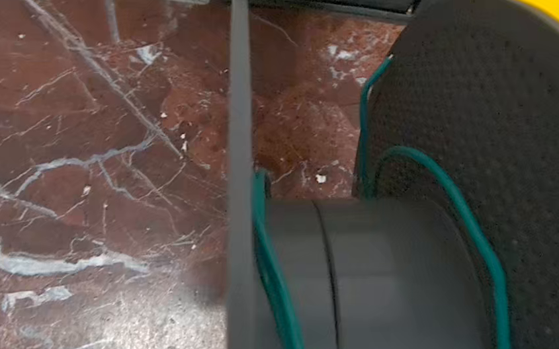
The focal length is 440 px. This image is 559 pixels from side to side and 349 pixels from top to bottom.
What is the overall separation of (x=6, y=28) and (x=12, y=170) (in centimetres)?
7.1

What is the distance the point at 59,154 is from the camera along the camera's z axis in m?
0.235

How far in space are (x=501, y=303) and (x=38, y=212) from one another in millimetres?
225

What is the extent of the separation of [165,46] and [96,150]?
67 millimetres

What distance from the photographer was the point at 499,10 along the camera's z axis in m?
0.105

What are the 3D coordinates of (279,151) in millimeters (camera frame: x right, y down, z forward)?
(-1, -14, 269)

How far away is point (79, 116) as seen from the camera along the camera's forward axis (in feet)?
0.770

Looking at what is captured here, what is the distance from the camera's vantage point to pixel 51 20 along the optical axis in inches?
8.80

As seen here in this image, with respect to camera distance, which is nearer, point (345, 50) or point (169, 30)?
point (169, 30)

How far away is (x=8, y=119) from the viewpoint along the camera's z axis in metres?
0.225

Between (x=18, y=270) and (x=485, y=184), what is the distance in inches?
9.37

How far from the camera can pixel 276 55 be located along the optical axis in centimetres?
25.9

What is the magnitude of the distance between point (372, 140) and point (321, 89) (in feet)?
0.345

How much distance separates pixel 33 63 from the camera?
0.736 feet

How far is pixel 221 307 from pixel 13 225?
5.00 inches

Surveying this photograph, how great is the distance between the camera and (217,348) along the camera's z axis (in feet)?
0.909

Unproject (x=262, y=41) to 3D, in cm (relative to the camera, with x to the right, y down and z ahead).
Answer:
(-1.1, -7.3, 25.5)

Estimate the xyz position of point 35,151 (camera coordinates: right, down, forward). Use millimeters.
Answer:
(-134, -12, 231)

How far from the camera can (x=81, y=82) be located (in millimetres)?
232
